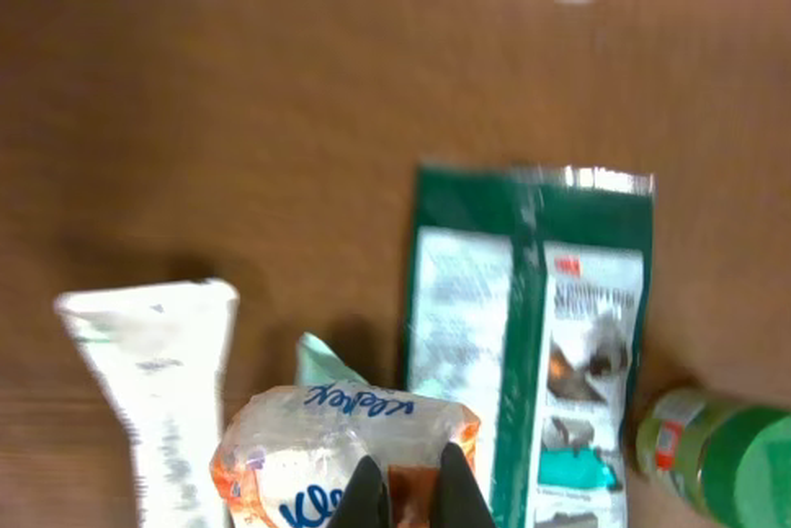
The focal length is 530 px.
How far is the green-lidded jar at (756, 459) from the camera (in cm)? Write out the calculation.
Real span: about 6.0 cm
Opposite edges: (724, 526), (782, 409)
Span in the image = sqrt((782 - 724)^2 + (526 - 409)^2) = 131 px
Distance from the camera = focal length * real span / span in the image = 530 * 6.0 / 131 = 24.3 cm
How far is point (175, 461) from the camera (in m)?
0.252
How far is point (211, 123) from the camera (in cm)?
29.8
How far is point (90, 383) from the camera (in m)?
0.287
